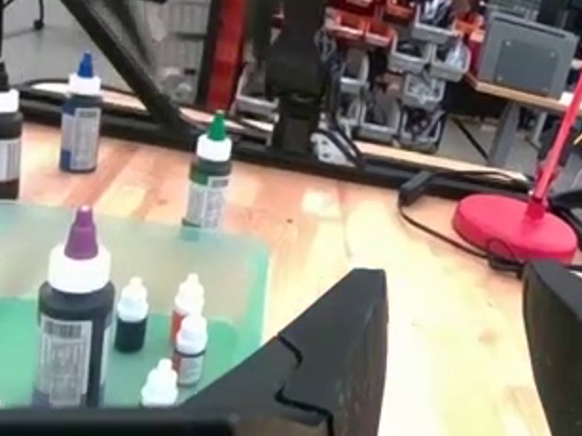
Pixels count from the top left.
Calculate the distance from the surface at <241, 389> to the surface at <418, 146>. approx. 89 in
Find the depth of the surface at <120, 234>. approx. 17 in
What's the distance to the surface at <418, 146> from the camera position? approx. 89 in
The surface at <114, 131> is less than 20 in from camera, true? no
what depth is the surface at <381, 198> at approx. 29 in
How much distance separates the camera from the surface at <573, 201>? approx. 30 in
